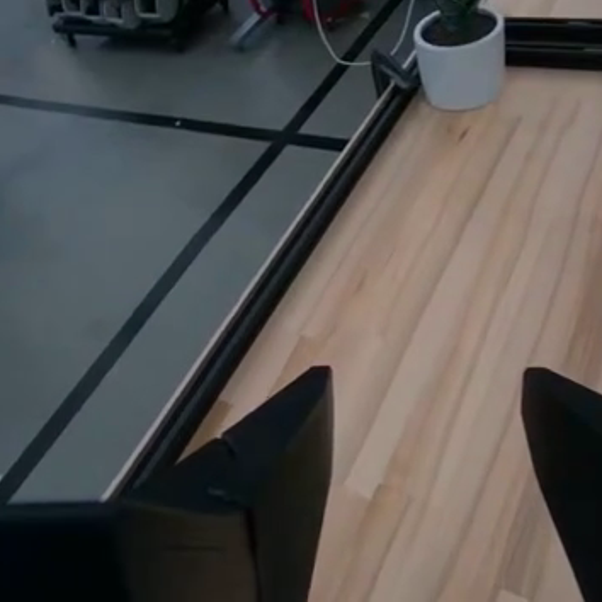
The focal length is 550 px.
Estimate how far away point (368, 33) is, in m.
2.530
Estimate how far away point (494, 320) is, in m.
0.440
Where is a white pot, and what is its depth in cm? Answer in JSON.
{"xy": [463, 72], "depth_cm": 57.6}
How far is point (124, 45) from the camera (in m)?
2.951
